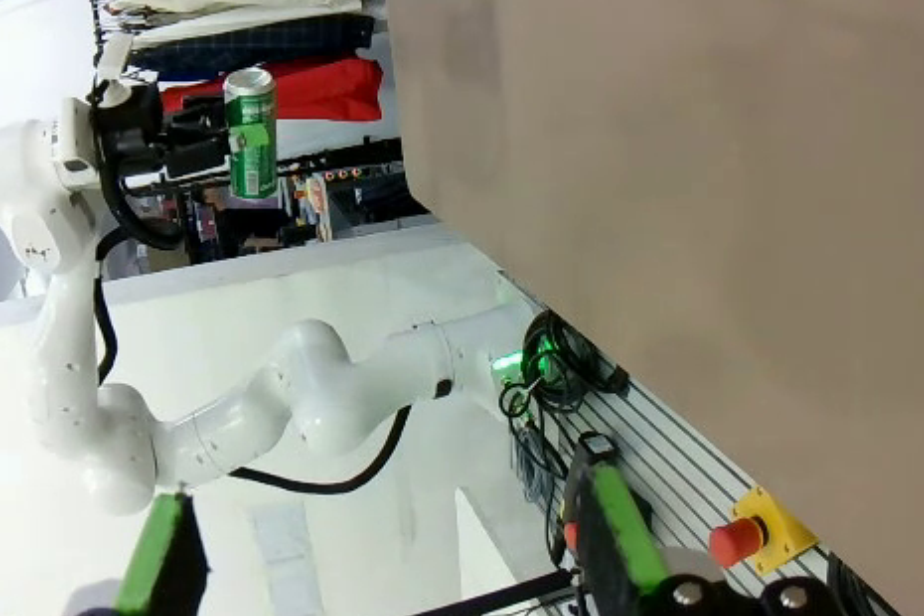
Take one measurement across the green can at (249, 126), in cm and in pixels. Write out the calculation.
Actual span ~ 13.3 cm
Edges: (249, 68), (251, 197)
Span in the image = sqrt((251 - 249)**2 + (197 - 68)**2) = 129 px
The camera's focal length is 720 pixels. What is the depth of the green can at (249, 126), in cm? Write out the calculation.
Distance from the camera = focal length * actual span / span in the image = 720 * 13.3 / 129 = 74.2 cm
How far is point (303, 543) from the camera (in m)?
2.466
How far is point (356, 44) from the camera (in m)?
2.088
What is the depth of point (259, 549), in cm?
242.9
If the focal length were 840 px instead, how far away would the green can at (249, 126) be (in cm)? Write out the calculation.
Distance from the camera = focal length * actual span / span in the image = 840 * 13.3 / 129 = 86.6 cm
